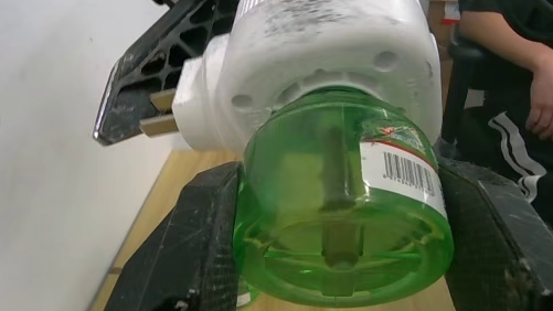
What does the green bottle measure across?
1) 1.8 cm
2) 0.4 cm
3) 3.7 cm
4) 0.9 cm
3
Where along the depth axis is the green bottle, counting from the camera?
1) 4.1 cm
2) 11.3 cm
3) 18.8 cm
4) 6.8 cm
4
